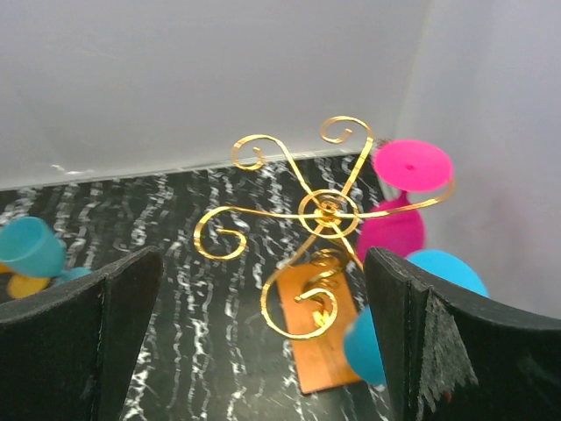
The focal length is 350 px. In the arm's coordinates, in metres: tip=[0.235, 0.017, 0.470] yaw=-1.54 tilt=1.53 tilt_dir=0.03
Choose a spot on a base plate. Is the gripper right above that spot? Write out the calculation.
Base plate: pixel (322, 367)
Spot straight below the gripper: (292, 409)
Gap right in the image ≈ 0.048 m
Gap up in the image ≈ 0.054 m
Image right, in the arm's axes = (cos(yaw), sin(yaw)) = (cos(-1.54), sin(-1.54)) = (0.031, -1.000)
Image up, in the arm's axes = (-sin(yaw), cos(yaw)) = (1.000, 0.031)
Move = gap right × image right + gap up × image up = 0.048 × (0.031, -1.000) + 0.054 × (1.000, 0.031) = (0.055, -0.046) m
New position = tip + move = (0.235, 0.017) + (0.055, -0.046) = (0.290, -0.029) m
Distance to move = √(0.055² + (-0.046)²) = 0.072 m
Lined up (within 0.02 m)? 0.072 ≥ 0.02, so no
